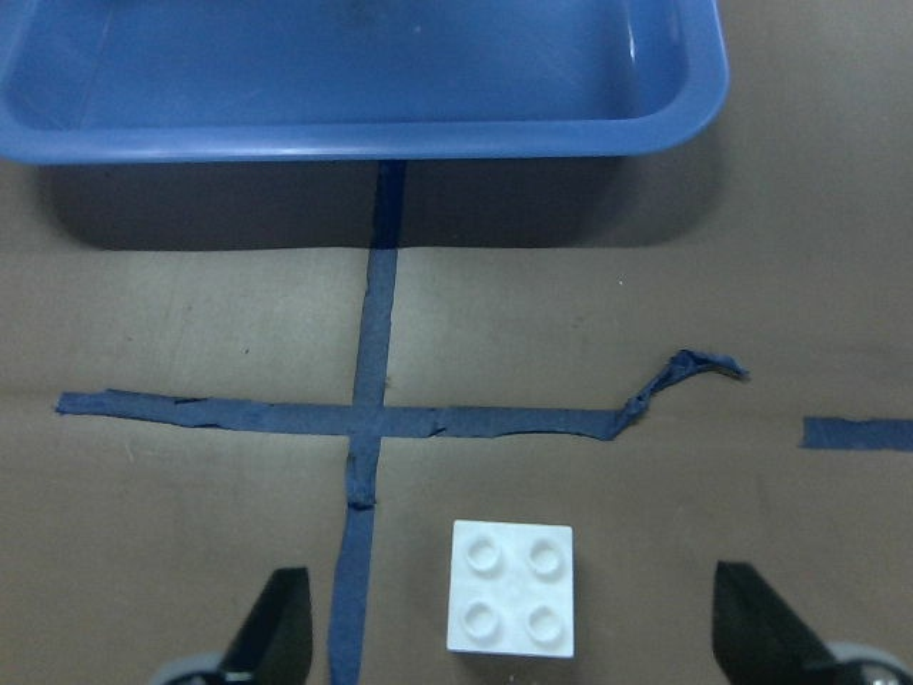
### How far must you still advance to be level with the white block located at column 511, row 570 in mm?
11 millimetres or so.

### How far must you still advance to be level with the blue tray located at column 106, row 79 in mm?
127 millimetres or so.

### Operator check: the blue tray located at column 106, row 79 left or right of TCP?
Left.

